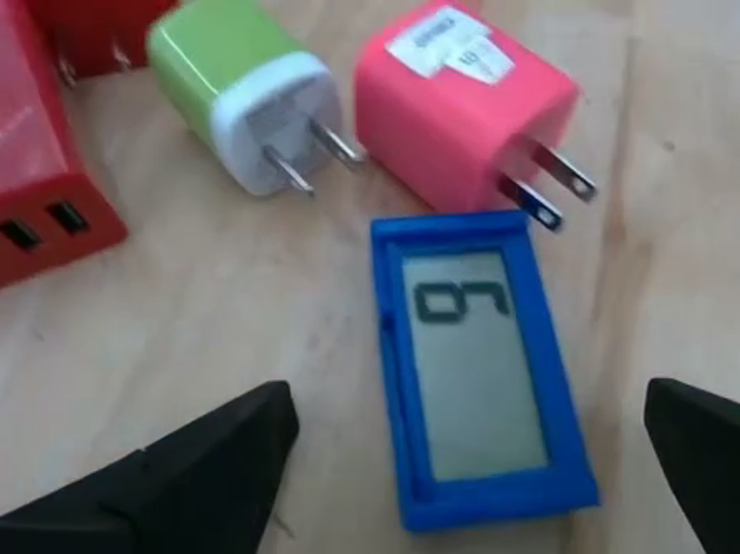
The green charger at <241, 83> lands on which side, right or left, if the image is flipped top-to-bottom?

Left

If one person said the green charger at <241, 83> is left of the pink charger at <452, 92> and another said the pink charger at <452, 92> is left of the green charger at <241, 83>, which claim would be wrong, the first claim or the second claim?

The second claim

